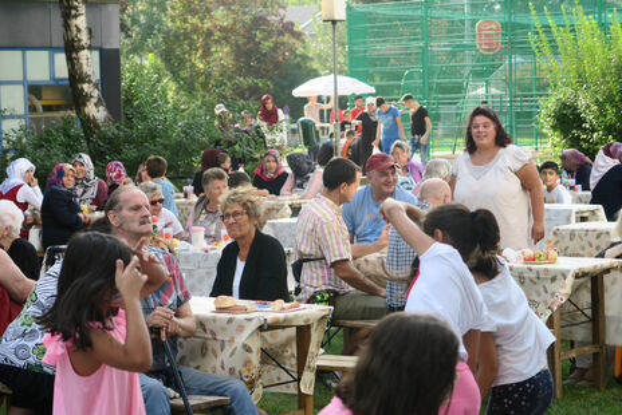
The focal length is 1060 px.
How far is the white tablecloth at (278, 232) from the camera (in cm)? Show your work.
Edges: (262, 230), (295, 230)
Physical size ≈ 32.5 cm
Apparent size = 295 − 262 = 33 px
Distance = focal length × physical size ÷ apparent size = 1060 × 32.5 ÷ 33 = 1043.9 cm
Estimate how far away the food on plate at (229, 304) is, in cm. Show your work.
Edges: (214, 304), (247, 305)
Physical size ≈ 16.7 cm
Apparent size = √((247 − 214)² + (305 − 304)²) = 33 px
Distance = focal length × physical size ÷ apparent size = 1060 × 16.7 ÷ 33 = 536.4 cm
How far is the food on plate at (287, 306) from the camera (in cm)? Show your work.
Edges: (270, 305), (300, 305)
Physical size ≈ 15.2 cm
Apparent size = 300 − 270 = 30 px
Distance = focal length × physical size ÷ apparent size = 1060 × 15.2 ÷ 30 = 537.1 cm
